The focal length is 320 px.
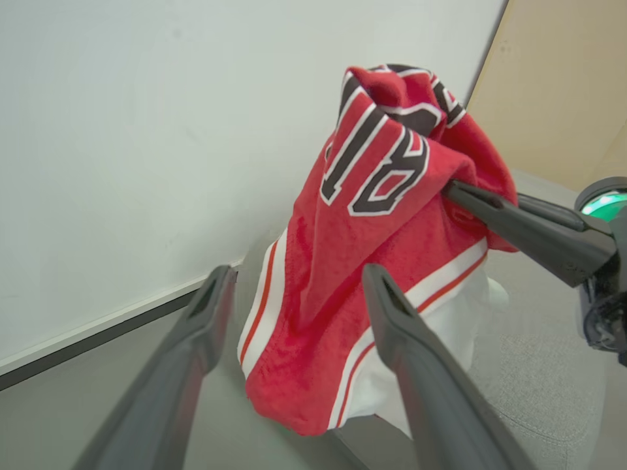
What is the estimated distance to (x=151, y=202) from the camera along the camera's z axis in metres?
0.612

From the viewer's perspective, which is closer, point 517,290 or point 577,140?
point 517,290

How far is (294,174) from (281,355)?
75.7 cm

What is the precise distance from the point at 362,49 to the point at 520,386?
2.831ft

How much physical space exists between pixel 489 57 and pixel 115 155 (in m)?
1.547

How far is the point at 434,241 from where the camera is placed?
0.606ft

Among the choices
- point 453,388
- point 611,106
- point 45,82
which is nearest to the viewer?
point 453,388

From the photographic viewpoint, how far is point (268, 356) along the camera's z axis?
0.639 ft

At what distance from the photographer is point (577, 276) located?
0.162 metres

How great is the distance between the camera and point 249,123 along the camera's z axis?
713mm

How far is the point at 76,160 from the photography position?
0.481 m

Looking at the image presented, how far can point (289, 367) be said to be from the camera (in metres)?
0.193

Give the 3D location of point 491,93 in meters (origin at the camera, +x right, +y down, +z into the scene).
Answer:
(0.787, -0.629, 1.466)

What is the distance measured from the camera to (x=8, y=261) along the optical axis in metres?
0.460

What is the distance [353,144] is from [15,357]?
72.9 centimetres

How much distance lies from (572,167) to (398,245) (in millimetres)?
1535

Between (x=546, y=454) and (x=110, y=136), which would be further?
(x=110, y=136)

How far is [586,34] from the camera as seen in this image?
3.930ft

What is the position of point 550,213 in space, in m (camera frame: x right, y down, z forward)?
(0.124, -0.011, 0.172)

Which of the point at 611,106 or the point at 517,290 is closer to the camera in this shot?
the point at 517,290

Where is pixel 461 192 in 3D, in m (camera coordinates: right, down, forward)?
(0.080, -0.023, 0.178)

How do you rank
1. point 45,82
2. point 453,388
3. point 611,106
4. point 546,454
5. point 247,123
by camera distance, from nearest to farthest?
point 453,388, point 546,454, point 45,82, point 247,123, point 611,106

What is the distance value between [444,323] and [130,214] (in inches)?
23.22
